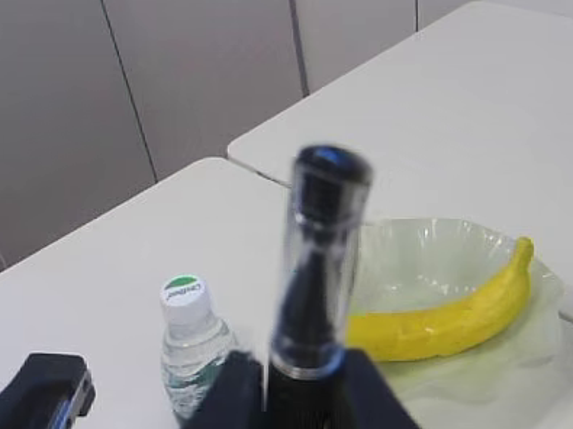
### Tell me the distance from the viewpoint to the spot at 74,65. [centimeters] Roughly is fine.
139

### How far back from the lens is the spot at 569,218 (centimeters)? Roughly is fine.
75

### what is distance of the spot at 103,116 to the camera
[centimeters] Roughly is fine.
148

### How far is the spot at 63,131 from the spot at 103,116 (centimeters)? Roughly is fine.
10

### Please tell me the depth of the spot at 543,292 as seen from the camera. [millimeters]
609

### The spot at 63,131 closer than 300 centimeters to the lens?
Yes

